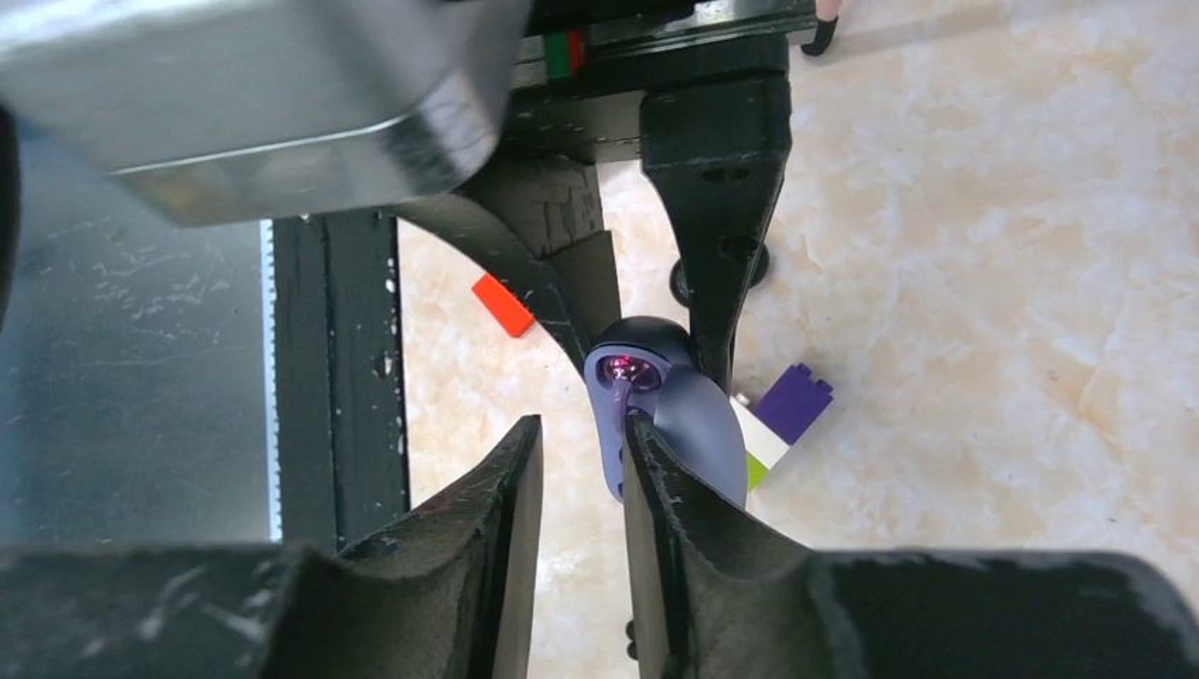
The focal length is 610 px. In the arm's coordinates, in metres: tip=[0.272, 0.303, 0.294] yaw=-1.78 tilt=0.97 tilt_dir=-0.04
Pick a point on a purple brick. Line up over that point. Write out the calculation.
Purple brick: at (796, 399)
Where the gripper would land: (684, 405)
Gap right in the picture ≈ 0.071 m
Gap up in the picture ≈ 0.005 m
Picture right, in the arm's axes = (cos(yaw), sin(yaw)) = (cos(-1.78), sin(-1.78)) = (-0.208, -0.978)
Picture up, in the arm's axes = (-sin(yaw), cos(yaw)) = (0.978, -0.208)
Move = gap right × picture right + gap up × picture up = 0.071 × (-0.208, -0.978) + 0.005 × (0.978, -0.208) = (-0.010, -0.070) m
Target = tip + move = (0.272, 0.303) + (-0.010, -0.070) = (0.262, 0.233) m
Distance to move = √((-0.010)² + (-0.070)²) = 0.071 m
Lined up already (within 0.02 m)? 0.071 ≥ 0.02, so no
